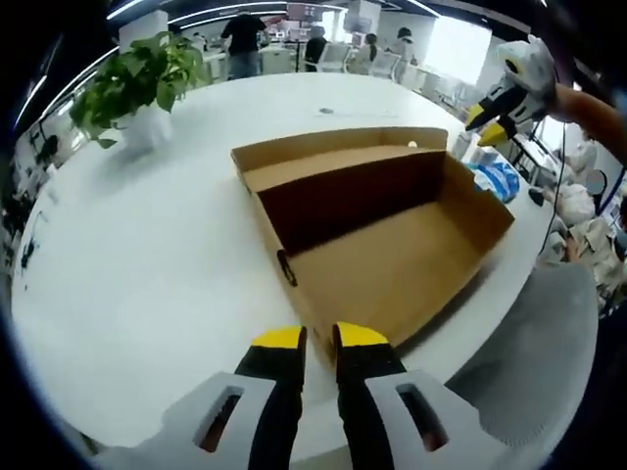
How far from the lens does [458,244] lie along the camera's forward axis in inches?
10.57

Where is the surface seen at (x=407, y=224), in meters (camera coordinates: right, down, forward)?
(0.123, -0.012, 0.279)

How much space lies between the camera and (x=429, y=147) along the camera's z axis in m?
0.30

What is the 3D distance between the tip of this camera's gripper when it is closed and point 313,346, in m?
0.08

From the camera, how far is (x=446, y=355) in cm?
17.7

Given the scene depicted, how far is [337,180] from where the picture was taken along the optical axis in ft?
0.69

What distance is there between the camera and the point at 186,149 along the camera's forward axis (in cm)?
35.5

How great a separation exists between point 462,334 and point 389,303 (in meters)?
0.12

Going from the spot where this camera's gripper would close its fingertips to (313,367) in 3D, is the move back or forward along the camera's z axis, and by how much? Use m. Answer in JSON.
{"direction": "forward", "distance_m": 0.044}

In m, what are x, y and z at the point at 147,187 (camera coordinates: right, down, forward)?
(-0.331, -0.087, 0.283)

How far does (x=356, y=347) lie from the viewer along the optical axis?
8.0cm

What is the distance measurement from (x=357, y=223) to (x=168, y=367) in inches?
11.51

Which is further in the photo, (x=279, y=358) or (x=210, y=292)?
(x=210, y=292)

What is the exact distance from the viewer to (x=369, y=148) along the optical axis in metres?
0.37

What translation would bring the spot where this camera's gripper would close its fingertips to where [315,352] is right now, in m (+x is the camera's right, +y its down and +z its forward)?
(-0.003, 0.066, 0.053)

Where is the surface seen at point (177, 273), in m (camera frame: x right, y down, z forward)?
(-0.175, 0.049, 0.205)

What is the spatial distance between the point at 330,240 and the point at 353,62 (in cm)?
341.3

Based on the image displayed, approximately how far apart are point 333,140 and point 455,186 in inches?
8.75

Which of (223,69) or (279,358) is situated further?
(223,69)

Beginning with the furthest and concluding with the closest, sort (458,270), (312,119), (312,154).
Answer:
(312,119)
(312,154)
(458,270)

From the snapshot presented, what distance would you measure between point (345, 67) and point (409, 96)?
2.07m

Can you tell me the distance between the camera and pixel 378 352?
7.5 cm

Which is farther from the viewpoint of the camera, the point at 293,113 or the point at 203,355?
the point at 293,113

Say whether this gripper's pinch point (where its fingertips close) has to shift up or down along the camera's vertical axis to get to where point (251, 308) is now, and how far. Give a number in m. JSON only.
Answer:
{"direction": "down", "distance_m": 0.028}

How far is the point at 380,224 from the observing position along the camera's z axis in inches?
10.73

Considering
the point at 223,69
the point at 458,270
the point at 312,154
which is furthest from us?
the point at 223,69

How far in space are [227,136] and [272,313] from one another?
383 millimetres
